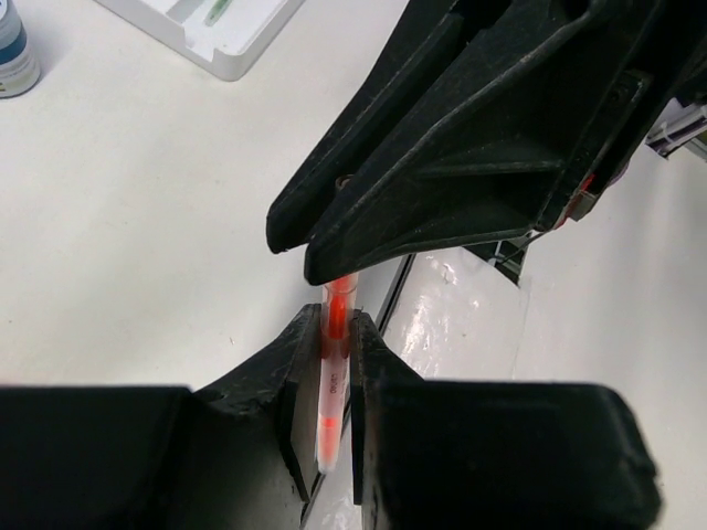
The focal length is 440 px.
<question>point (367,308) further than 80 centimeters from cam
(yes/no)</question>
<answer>no</answer>
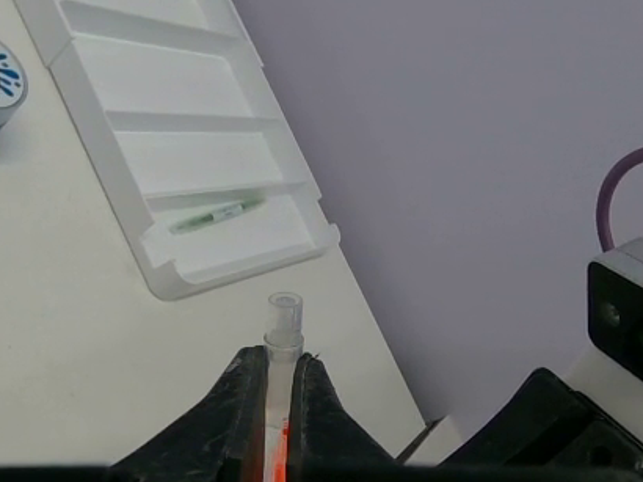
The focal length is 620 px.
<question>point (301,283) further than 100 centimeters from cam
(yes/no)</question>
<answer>no</answer>
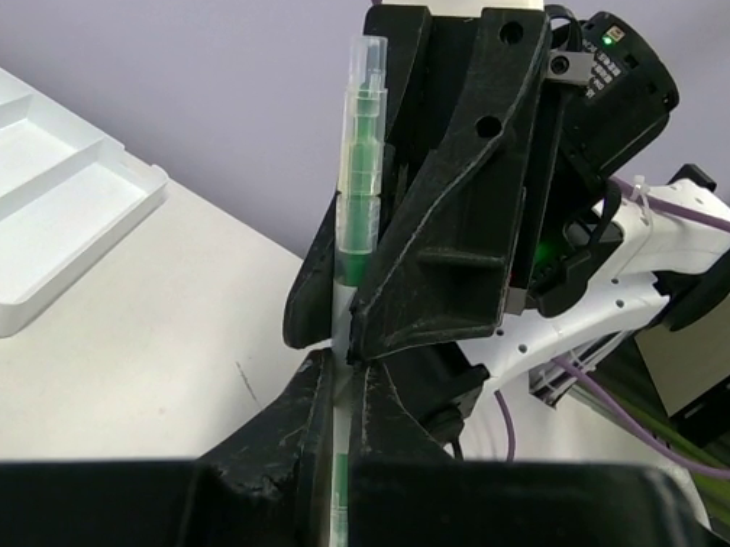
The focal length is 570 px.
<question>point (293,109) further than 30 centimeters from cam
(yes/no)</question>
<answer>yes</answer>
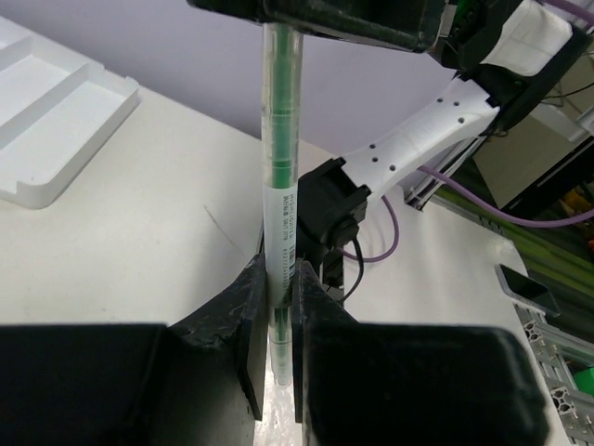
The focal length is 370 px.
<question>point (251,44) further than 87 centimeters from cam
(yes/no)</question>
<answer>no</answer>
